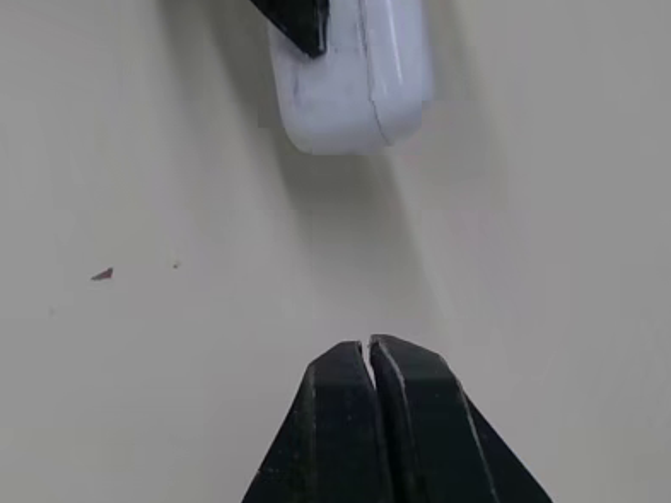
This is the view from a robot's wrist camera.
Camera-to-pixel 69,295 range? Use meters. Leave out the unit.
Answer: 0.203
camera to the case at 355,43 distance pls
Use meters. Leave out the unit.
Answer: 0.191
Compare pixel 284,169 with pixel 489,62: which one is closer to the camera?
Answer: pixel 284,169
